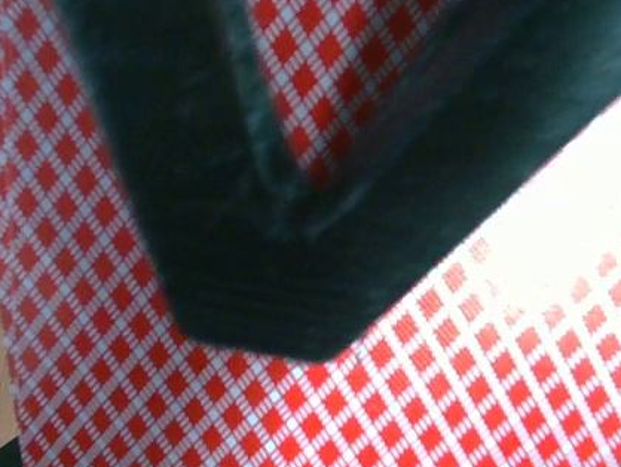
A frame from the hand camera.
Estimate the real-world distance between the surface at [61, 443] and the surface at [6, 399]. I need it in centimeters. 24.1 centimeters
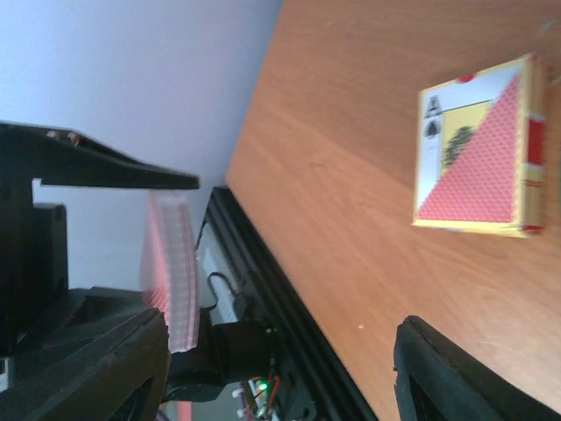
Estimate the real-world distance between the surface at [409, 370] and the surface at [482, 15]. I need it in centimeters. 23.4 centimeters
